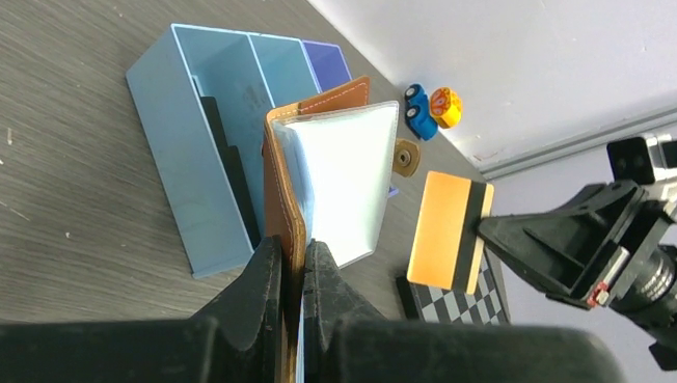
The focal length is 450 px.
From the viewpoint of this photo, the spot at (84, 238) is 11 inches away.
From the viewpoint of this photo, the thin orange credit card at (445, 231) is 14 inches away.
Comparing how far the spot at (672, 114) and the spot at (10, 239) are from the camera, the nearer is the spot at (10, 239).
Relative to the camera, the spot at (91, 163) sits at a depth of 11 inches.
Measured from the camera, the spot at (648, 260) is 13 inches away.
